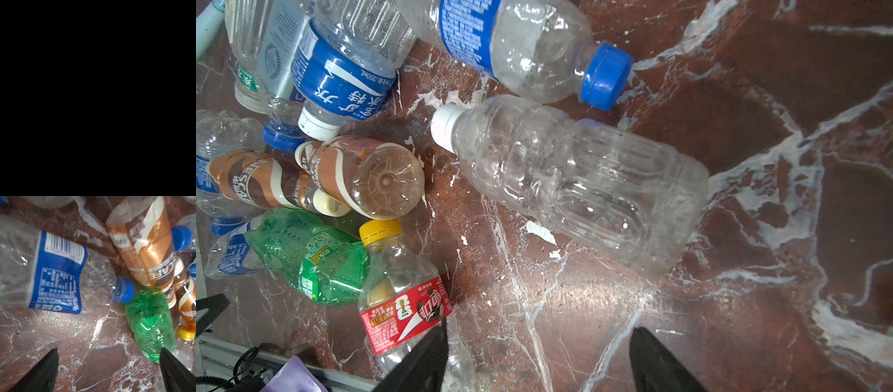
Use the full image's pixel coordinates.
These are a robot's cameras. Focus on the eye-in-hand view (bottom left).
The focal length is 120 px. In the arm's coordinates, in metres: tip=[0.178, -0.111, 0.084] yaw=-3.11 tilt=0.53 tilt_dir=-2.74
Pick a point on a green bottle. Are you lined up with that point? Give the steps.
Green bottle: pixel (149, 320)
Going straight down, the gripper lands at: (78, 312)
Error right in the image ≈ 0.068 m
Error up in the image ≈ -0.001 m
Image right, in the arm's axes = (cos(yaw), sin(yaw)) = (cos(-3.11), sin(-3.11)) = (-1.000, -0.032)
Image up, in the arm's axes = (-sin(yaw), cos(yaw)) = (0.032, -1.000)
Move = error right * image right + error up * image up = 0.068 * (-1.000, -0.032) + (-0.001) * (0.032, -1.000) = (-0.068, -0.001) m
Goal = tip + move = (0.178, -0.111) + (-0.068, -0.001) = (0.110, -0.112) m
Distance to move = sqrt((-0.068)^2 + (-0.001)^2) = 0.068 m
Lined up (within 0.02 m)? 0.068 >= 0.02, so no
